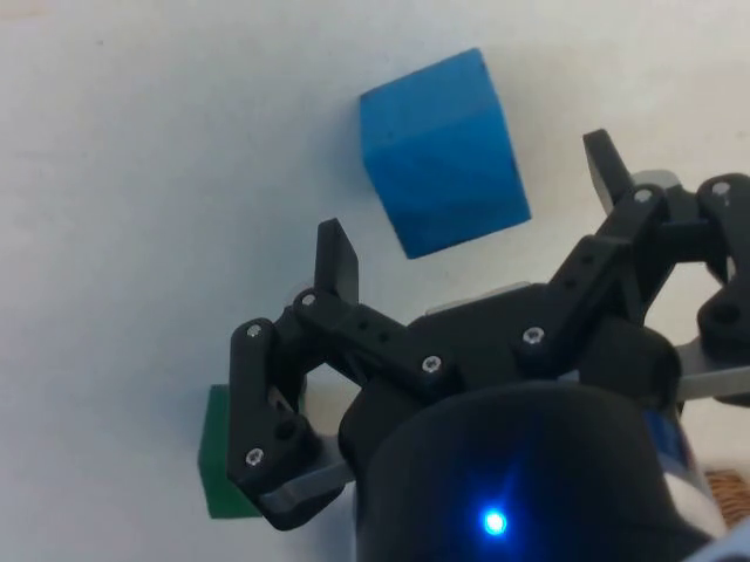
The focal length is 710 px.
| gripper opening for the blue cube | 5cm |
| distance from camera to the blue cube | 24cm |
